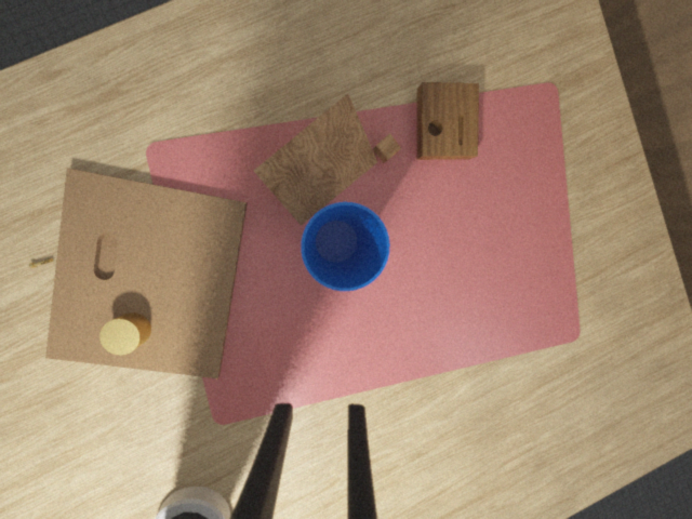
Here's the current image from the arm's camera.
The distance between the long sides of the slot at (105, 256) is 0.021 m.
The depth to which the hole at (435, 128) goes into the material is 0.018 m.
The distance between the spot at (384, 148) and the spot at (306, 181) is 0.098 m.
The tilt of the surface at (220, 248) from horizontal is 0°.
